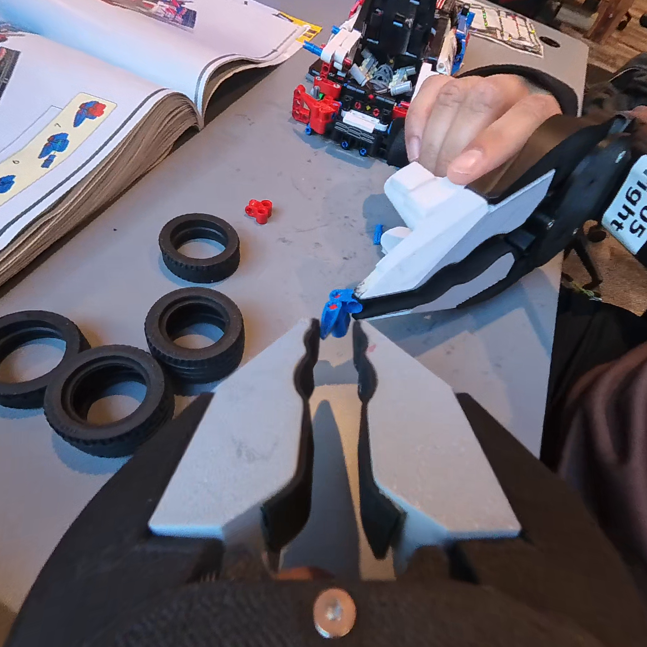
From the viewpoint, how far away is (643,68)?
1.027 m

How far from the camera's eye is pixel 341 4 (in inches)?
20.09

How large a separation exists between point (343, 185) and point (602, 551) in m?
0.275

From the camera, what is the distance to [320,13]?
1.571 ft

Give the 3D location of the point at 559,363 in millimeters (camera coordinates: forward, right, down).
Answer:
(327, 220, 37)

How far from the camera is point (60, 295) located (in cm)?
19.2

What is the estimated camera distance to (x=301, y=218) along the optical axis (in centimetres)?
26.0

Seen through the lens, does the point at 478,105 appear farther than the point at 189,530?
Yes

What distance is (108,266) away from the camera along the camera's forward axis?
20.8 cm

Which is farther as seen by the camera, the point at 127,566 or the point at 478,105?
the point at 478,105

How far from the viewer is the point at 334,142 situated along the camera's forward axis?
1.057 ft

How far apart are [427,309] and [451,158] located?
85 millimetres

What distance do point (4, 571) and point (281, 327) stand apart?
14.6 cm

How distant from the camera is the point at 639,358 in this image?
0.848 ft

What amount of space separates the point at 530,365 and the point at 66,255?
0.894 feet

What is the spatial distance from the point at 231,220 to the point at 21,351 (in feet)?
0.439

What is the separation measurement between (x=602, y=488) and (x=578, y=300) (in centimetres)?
24.1

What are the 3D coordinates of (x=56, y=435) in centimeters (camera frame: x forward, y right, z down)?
(15.3, -11.0, 4.7)

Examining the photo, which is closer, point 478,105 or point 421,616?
point 421,616

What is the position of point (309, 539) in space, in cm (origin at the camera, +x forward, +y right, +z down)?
(14.4, -0.5, 9.0)

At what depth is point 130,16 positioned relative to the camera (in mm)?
297
